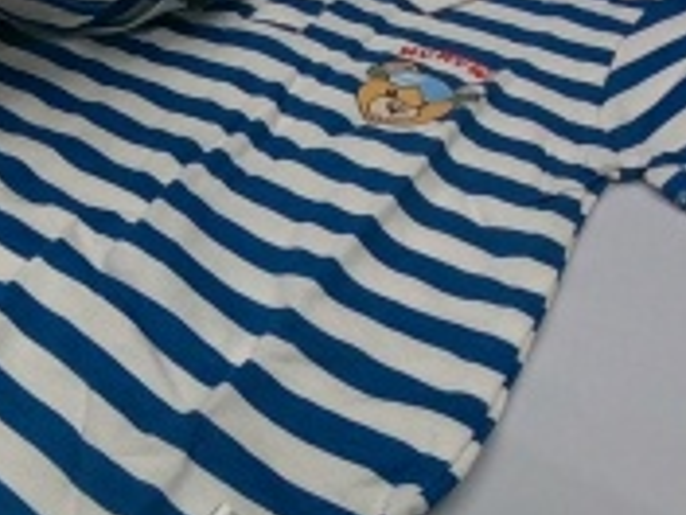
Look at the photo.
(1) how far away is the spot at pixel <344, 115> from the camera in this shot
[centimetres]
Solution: 26.7 centimetres
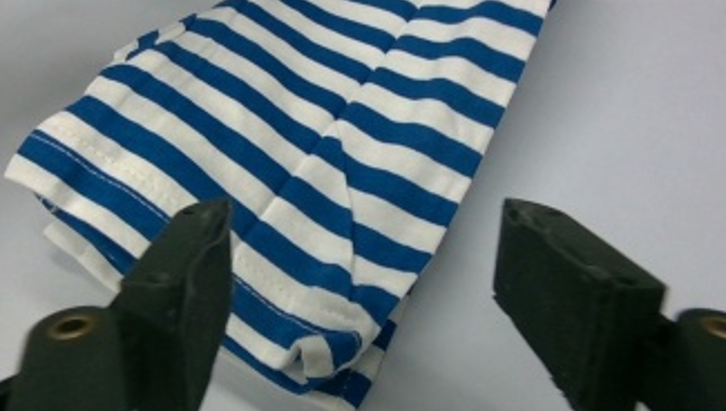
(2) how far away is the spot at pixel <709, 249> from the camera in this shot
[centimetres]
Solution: 14.7 centimetres
